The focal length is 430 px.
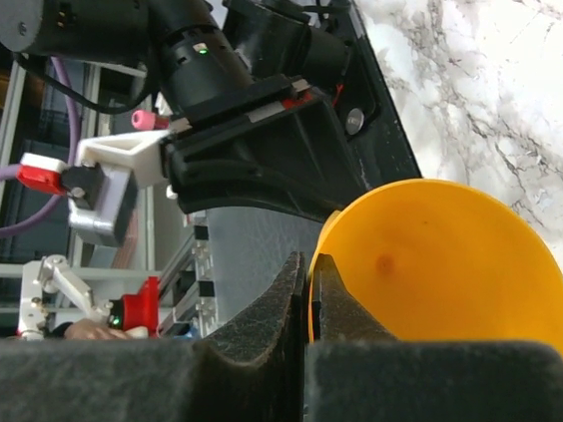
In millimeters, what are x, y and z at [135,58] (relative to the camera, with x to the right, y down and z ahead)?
(-87, -93, 272)

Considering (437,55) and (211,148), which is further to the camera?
(437,55)

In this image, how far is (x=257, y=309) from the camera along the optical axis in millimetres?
96

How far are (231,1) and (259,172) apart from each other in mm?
259

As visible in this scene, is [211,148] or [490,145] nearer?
[211,148]

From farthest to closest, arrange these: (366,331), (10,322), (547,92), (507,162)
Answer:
(10,322) → (507,162) → (547,92) → (366,331)

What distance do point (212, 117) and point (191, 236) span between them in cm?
64.7

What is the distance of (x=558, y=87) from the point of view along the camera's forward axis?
0.914 ft

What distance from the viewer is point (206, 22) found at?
0.279m

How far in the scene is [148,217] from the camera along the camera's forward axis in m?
2.274

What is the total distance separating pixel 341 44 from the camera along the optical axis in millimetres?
485

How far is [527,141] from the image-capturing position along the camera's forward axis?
29.6 centimetres

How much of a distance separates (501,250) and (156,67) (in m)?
0.232

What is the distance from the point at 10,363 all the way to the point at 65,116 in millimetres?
2596

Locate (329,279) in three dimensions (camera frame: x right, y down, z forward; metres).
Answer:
(0.013, 0.018, 0.115)

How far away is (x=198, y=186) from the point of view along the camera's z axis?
267mm

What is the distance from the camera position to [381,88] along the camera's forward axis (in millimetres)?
448

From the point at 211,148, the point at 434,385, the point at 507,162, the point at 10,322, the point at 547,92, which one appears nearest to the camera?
the point at 434,385

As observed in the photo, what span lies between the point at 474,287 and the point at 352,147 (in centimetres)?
33.9

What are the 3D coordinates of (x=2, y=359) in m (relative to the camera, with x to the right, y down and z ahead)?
(-0.022, 0.012, 0.036)

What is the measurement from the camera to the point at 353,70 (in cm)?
48.4

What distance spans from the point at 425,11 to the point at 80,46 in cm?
31.5

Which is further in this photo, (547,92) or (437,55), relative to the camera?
(437,55)
